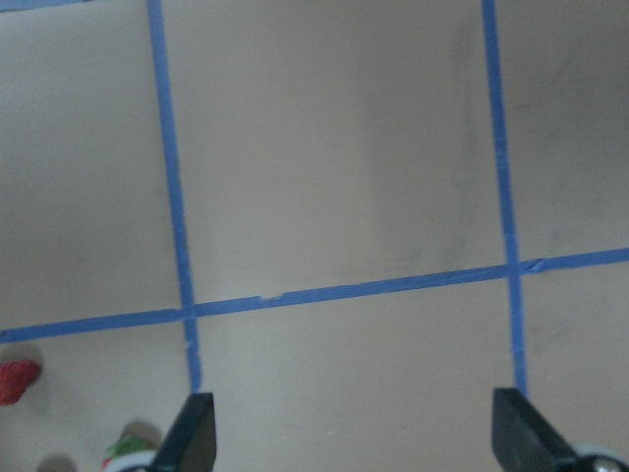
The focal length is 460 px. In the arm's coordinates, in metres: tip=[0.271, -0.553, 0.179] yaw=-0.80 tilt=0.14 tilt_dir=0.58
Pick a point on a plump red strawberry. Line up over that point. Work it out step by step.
Plump red strawberry: pixel (18, 374)
Where the gripper would land: (329, 322)
Offset right in the image ≈ -0.220 m
Offset up in the image ≈ -0.027 m
Image right, in the arm's axes = (cos(yaw), sin(yaw)) = (cos(-0.80), sin(-0.80)) = (0.697, -0.717)
Image up, in the arm's axes = (-sin(yaw), cos(yaw)) = (0.717, 0.697)
Move = offset right * image right + offset up * image up = -0.220 * (0.697, -0.717) + (-0.027) * (0.717, 0.697) = (-0.173, 0.139) m
Goal = tip + move = (0.271, -0.553) + (-0.173, 0.139) = (0.098, -0.414) m
Distance to move = sqrt((-0.173)^2 + 0.139^2) = 0.222 m
Lined up to begin with (within 0.02 m)? 0.222 >= 0.02, so no
